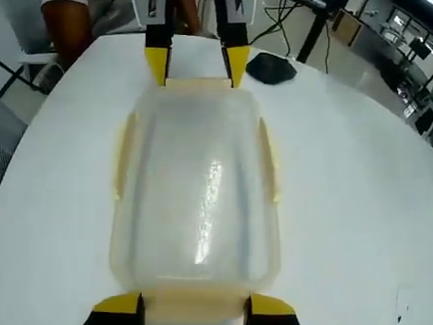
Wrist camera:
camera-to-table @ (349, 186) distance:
25.5 cm
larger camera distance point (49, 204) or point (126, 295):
Point (49, 204)
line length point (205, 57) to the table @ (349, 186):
30.6 cm
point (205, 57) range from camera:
33.8 cm
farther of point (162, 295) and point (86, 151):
Point (86, 151)
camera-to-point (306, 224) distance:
21.0 cm
